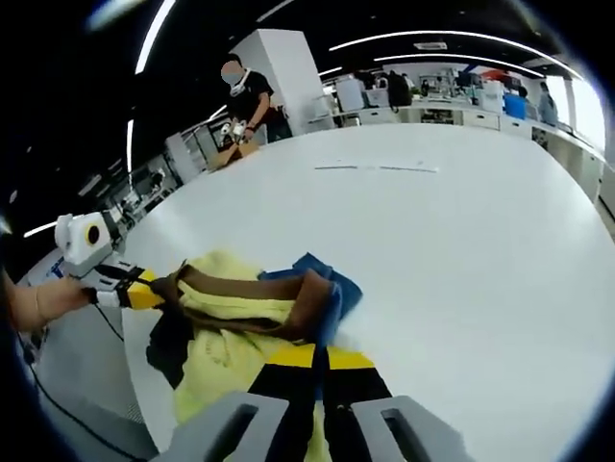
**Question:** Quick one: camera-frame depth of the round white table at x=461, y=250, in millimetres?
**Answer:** approximately 173 mm

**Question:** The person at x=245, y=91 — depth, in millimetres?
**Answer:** approximately 1114 mm

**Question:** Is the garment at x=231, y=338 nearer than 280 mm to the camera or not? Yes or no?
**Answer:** yes

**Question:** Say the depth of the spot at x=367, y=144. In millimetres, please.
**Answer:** approximately 544 mm

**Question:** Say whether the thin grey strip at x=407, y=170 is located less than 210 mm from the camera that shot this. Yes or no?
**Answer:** no

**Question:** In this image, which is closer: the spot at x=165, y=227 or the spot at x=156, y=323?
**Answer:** the spot at x=156, y=323

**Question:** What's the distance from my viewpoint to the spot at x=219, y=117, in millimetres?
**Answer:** approximately 4536 mm

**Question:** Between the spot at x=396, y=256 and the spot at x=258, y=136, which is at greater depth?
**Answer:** the spot at x=258, y=136

